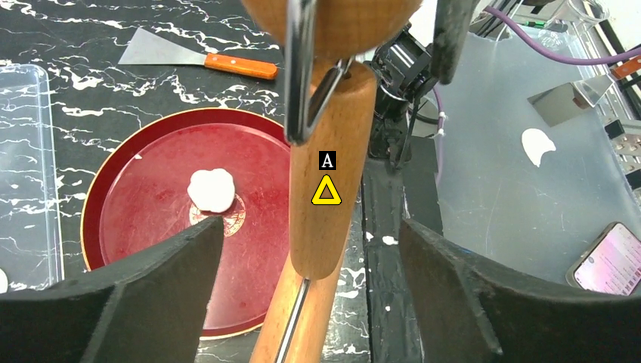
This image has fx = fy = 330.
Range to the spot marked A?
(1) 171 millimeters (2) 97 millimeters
2
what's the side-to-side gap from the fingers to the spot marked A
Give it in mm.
right: 6 millimeters
